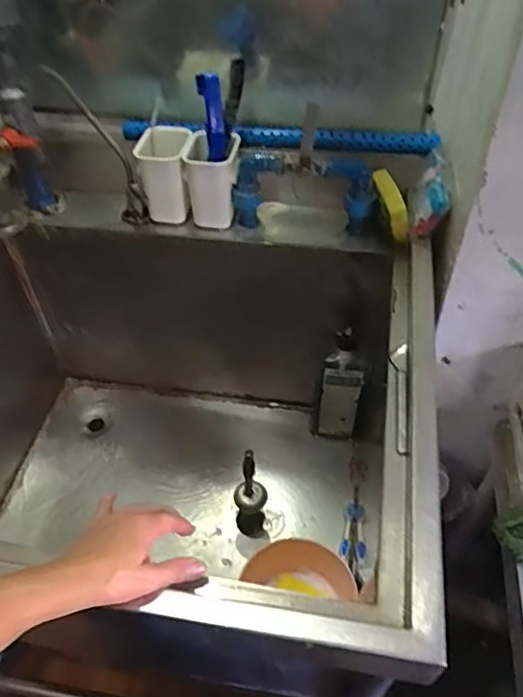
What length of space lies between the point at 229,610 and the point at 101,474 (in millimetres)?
674

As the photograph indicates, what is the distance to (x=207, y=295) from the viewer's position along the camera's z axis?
1052mm

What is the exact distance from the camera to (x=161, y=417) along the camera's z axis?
3.882ft

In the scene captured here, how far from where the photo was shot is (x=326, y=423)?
1.093 meters

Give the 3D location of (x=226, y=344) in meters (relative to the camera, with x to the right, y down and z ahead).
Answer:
(-0.068, -0.007, 1.138)

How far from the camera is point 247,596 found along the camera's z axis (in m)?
0.509

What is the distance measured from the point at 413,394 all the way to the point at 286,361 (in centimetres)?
49.4

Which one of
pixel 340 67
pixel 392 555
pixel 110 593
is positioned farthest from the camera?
pixel 340 67

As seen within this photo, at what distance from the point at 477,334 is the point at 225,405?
0.534 m

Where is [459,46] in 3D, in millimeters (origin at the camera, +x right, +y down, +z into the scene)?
(269, -408, 832)

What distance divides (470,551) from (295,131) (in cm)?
93.0

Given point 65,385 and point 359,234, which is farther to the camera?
point 65,385

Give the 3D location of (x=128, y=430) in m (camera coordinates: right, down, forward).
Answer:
(-0.268, 0.166, 1.164)

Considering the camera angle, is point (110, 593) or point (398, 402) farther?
point (398, 402)

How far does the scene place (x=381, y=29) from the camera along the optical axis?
0.848 m

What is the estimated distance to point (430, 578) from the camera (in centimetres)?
49.9

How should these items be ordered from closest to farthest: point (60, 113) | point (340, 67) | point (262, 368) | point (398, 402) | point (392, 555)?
1. point (392, 555)
2. point (398, 402)
3. point (340, 67)
4. point (60, 113)
5. point (262, 368)

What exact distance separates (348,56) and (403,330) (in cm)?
41.7

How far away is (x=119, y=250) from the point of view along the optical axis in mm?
968

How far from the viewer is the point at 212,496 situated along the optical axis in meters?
1.043

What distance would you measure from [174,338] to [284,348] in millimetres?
219

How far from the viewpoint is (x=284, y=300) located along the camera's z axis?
1030 mm

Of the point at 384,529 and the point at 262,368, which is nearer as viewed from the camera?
the point at 384,529
